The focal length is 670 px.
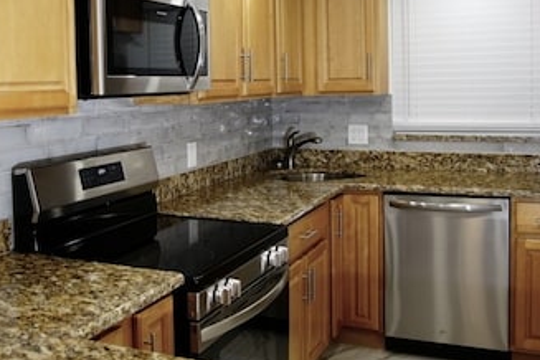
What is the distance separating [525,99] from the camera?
3946 millimetres

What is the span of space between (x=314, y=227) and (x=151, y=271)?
1.41m

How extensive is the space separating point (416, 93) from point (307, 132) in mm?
726

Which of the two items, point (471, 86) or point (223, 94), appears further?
point (471, 86)

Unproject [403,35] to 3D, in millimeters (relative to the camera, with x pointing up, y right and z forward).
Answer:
(894, 822, 4134)

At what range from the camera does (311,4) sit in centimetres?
393

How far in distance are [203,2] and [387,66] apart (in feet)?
5.66

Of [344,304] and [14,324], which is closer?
[14,324]

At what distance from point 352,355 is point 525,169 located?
1.45 meters

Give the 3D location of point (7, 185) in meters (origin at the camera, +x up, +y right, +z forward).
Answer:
(-0.02, -0.87, 2.18)

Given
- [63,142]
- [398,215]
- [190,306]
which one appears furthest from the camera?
[398,215]

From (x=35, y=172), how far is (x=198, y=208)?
36.1 inches

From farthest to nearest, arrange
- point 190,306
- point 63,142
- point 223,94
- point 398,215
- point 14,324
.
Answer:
point 398,215 → point 223,94 → point 63,142 → point 190,306 → point 14,324

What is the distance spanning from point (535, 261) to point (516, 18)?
140cm

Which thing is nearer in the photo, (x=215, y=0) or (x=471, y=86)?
(x=215, y=0)

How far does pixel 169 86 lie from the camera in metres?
2.42

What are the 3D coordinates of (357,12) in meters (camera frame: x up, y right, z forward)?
(0.98, 0.51, 3.88)

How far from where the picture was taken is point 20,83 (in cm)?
180

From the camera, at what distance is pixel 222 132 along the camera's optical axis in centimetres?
371

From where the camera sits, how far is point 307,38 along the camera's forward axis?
3945 mm

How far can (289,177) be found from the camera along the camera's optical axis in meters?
4.06

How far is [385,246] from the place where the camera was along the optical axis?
3.69 m

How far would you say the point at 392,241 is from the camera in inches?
145
